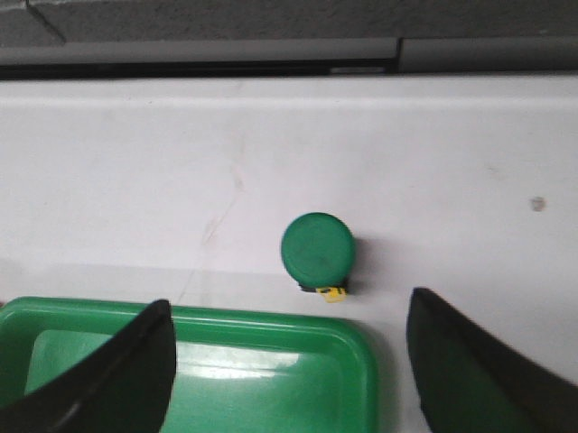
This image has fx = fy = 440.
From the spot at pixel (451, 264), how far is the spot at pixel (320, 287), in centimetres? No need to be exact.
Looks like 11 cm.

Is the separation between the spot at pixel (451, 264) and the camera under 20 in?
Yes

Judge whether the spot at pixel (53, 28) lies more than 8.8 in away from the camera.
Yes

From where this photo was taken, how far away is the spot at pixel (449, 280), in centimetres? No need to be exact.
Maybe 28 cm.

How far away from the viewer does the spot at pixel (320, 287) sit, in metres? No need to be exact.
Somewhere near 0.22 m.

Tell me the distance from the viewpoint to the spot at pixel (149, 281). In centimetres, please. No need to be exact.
That's 31 cm.

